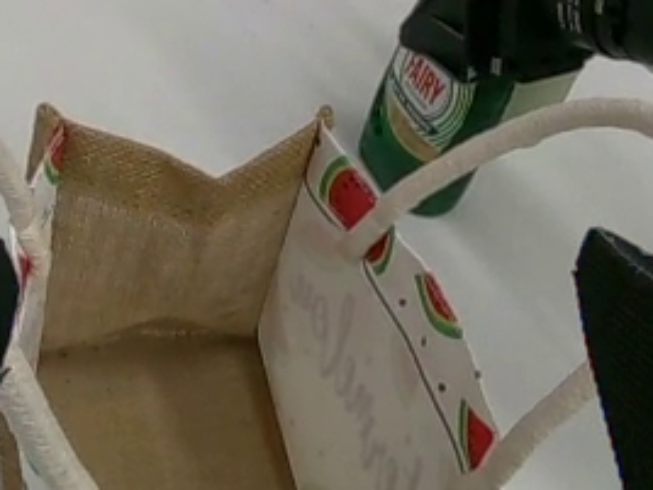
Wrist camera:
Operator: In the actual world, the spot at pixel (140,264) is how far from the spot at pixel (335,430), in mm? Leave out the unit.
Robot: 103
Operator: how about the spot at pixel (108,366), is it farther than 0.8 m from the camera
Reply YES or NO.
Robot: NO
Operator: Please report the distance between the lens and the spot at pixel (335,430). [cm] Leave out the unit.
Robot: 39.3
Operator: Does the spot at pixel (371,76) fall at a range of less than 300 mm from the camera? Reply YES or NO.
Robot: NO
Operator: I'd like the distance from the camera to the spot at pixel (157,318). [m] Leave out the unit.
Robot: 0.414
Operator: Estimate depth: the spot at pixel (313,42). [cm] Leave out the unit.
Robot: 67.6
